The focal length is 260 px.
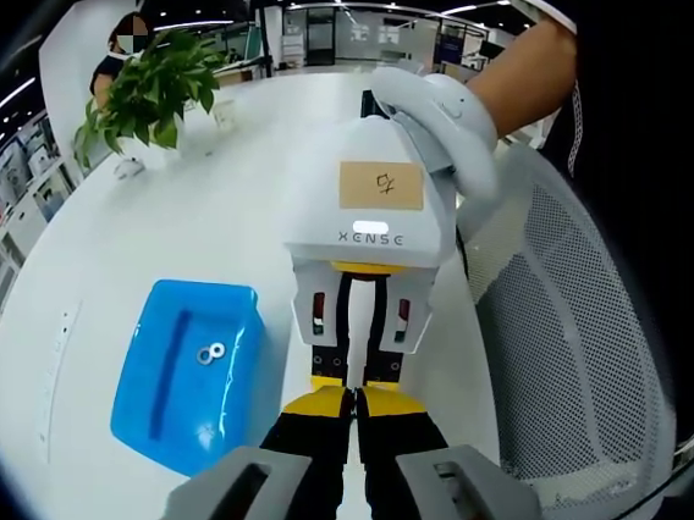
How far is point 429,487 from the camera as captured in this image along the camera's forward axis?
3.8 centimetres

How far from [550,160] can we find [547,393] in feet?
0.847

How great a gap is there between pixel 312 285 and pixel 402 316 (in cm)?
5.5

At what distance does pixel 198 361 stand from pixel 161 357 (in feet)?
0.146

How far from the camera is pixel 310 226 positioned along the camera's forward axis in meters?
0.081

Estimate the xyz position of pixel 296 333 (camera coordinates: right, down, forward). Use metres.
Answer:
(-0.050, 0.072, 0.241)

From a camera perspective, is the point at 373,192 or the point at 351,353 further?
the point at 351,353

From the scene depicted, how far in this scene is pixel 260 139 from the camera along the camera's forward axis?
54.7 centimetres

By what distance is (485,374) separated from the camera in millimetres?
211

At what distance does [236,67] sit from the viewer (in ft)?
3.868

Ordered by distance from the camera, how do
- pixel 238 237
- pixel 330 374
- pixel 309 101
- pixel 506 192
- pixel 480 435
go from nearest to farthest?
pixel 330 374, pixel 480 435, pixel 506 192, pixel 238 237, pixel 309 101

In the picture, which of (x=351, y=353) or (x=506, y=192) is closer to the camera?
(x=351, y=353)

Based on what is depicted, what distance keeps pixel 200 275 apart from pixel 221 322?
3.28 inches

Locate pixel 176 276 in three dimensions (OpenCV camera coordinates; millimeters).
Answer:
(-222, 19, 283)

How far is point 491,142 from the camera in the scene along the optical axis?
77 millimetres

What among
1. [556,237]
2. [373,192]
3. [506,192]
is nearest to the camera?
[373,192]

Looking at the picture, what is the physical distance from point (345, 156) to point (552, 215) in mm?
275

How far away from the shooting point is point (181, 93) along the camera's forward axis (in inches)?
15.16

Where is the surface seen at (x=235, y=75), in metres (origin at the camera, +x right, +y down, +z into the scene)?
(-1.232, -2.048, 2.107)

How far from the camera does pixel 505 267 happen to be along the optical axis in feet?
0.987

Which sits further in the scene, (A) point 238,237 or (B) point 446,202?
(A) point 238,237

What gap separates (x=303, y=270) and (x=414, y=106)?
4.03 inches

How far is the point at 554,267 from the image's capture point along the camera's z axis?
217mm
